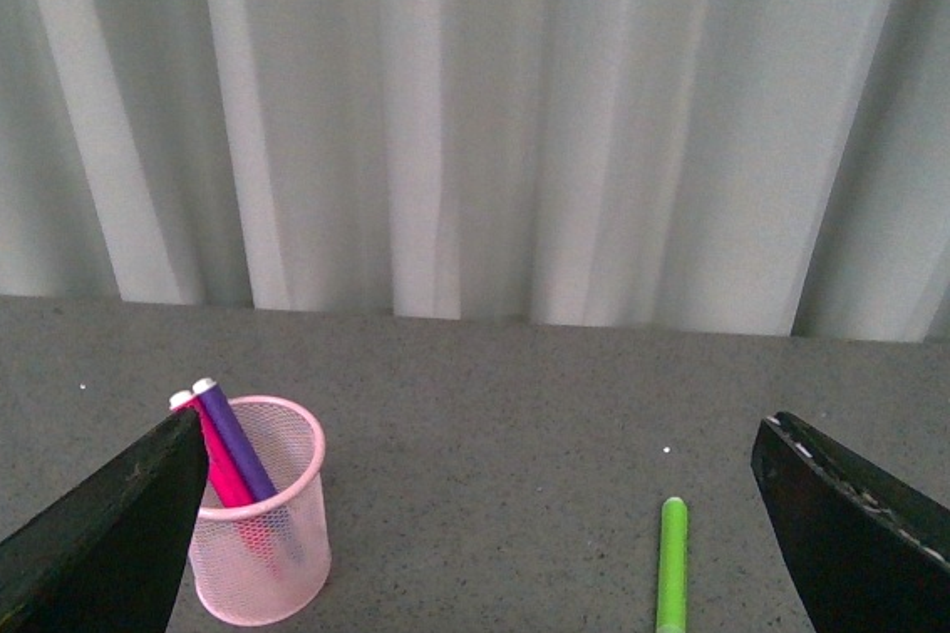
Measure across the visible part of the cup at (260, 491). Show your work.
Physical size ≈ 12.7 cm
Edge pixels: (260, 396), (260, 625)
Size in the image = 625 - 396 = 229 px
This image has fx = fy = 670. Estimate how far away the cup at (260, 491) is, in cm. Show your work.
Depth = focal length × physical size / size in the image = 670 × 12.7 / 229 = 37.2 cm
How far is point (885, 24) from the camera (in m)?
0.48
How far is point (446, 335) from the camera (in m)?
0.62
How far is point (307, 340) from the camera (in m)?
0.62
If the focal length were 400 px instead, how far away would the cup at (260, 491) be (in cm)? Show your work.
Depth = focal length × physical size / size in the image = 400 × 12.7 / 229 = 22.2 cm
